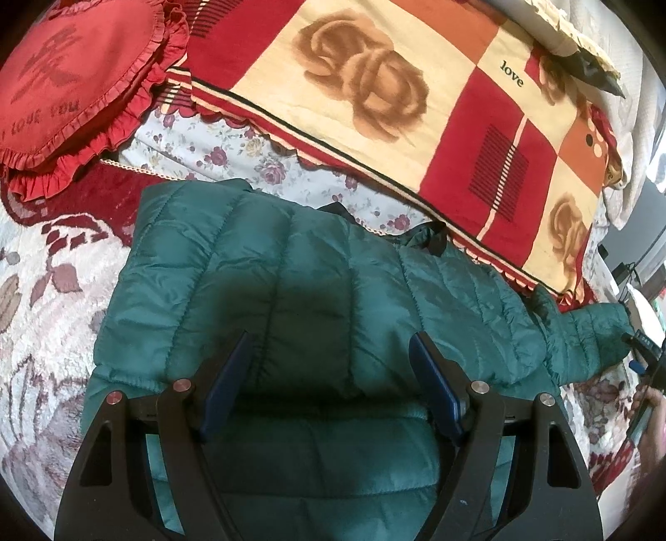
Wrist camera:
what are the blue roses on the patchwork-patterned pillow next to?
The roses on that pillow are brown, not blue, and they sit next to red and orange patches.
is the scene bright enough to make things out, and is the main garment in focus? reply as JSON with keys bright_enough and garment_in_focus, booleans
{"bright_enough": true, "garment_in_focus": true}
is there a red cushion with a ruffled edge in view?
Yes, there's a red ruffled cushion at the upper left.
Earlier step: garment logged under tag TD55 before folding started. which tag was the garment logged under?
Tag TD55
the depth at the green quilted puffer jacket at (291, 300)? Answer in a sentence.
Judging by eye, the green quilted puffer jacket at (291, 300) is 15 centimetres from the camera.
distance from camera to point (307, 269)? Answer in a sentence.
The distance between the lens and point (307, 269) is 17 centimetres.
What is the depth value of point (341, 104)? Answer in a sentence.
The camera's distance to point (341, 104) comes out to 28 centimetres.
